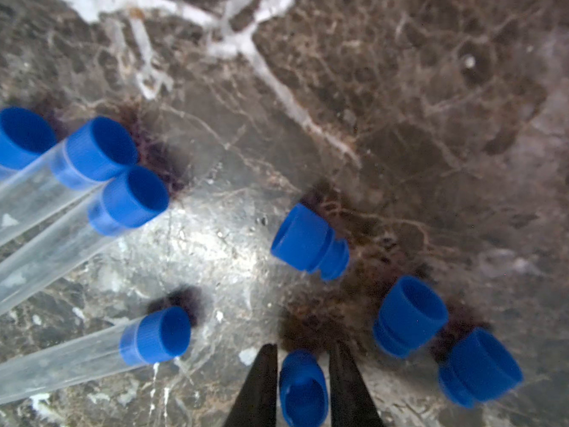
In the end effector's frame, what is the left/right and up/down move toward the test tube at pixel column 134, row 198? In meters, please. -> 0.047 m left / 0.051 m up
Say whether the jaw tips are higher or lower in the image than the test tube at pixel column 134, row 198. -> lower
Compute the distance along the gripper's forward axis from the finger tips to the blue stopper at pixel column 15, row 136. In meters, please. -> 0.017 m
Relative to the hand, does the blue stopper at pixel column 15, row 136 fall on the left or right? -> left
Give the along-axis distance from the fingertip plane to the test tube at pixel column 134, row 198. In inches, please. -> 0.3 in
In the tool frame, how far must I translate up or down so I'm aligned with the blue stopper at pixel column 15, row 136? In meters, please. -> 0.065 m up
